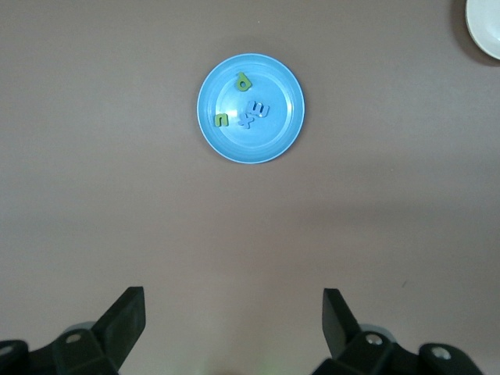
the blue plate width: 7.8 inches
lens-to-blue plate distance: 22.7 inches
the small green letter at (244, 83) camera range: 22.5 inches
